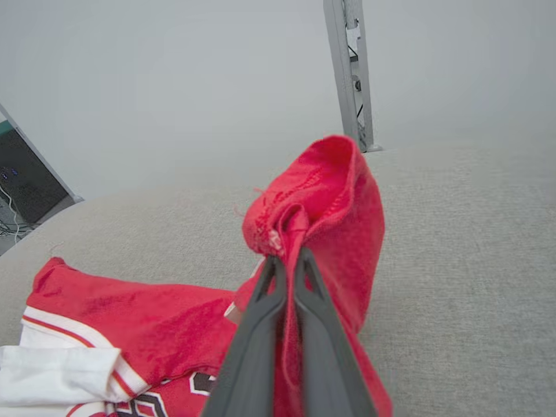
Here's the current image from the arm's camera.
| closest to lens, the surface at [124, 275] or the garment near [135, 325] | the garment near [135, 325] |
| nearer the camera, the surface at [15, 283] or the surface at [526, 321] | the surface at [526, 321] |
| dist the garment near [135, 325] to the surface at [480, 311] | 254 millimetres |
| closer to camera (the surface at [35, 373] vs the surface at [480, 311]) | the surface at [480, 311] |
